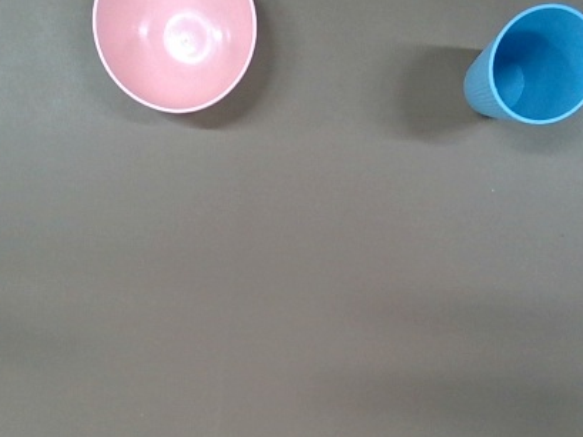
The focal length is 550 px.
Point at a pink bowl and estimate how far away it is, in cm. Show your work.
Location: (176, 12)
Endpoints: (94, 32), (255, 32)
Size in the image = 255 - 94 = 161 px
True size: about 13.4 cm
Distance from the camera = focal length * true size / size in the image = 550 * 13.4 / 161 = 45.8 cm
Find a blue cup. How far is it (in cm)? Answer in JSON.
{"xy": [536, 73], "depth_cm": 47.6}
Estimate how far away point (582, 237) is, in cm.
53.5
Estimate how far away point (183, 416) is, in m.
0.59
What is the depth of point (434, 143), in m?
0.52
